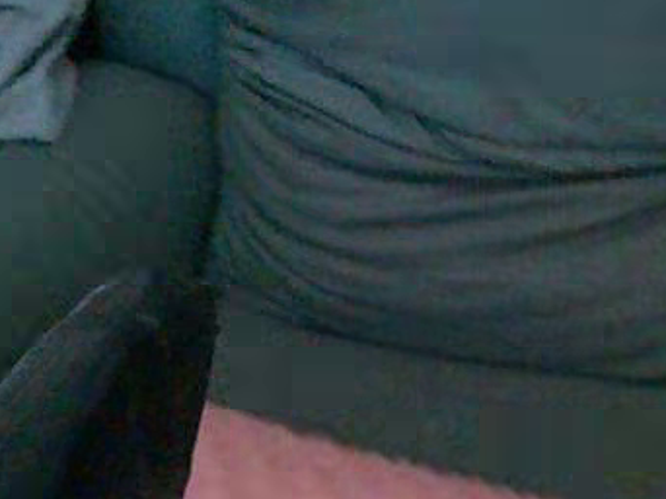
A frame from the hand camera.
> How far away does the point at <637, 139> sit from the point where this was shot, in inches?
19.9 in
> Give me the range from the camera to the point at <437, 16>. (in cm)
52.2 cm
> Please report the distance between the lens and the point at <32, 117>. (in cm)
60.5 cm
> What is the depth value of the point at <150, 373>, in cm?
7.9 cm
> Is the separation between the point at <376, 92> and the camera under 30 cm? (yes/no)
No
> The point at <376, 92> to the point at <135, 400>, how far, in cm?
49.7 cm
